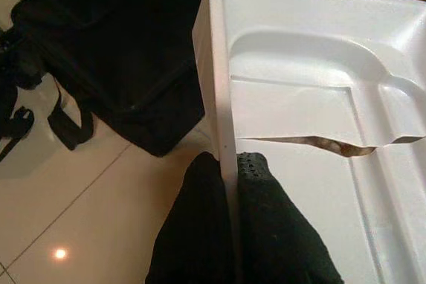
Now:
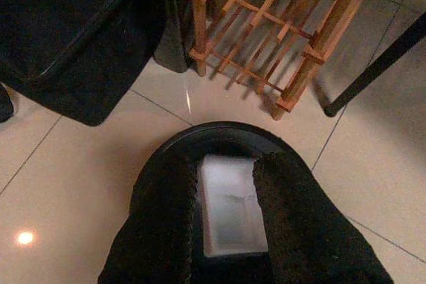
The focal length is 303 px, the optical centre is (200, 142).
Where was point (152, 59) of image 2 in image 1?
hidden
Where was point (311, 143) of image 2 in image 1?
hidden
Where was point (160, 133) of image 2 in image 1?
hidden
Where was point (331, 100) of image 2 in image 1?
hidden
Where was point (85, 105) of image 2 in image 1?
[156, 136]
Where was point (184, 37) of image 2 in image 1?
hidden
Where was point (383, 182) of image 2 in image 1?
out of view
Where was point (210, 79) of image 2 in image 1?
hidden
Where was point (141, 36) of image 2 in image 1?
hidden
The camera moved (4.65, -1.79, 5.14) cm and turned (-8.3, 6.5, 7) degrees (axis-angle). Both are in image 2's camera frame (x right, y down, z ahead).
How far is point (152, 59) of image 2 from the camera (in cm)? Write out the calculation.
Match in image 1: hidden, so can't triangulate
Estimated depth ~ 69.5 cm
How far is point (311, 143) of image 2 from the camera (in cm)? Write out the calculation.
Match in image 1: hidden, so can't triangulate
Estimated depth ~ 63.2 cm
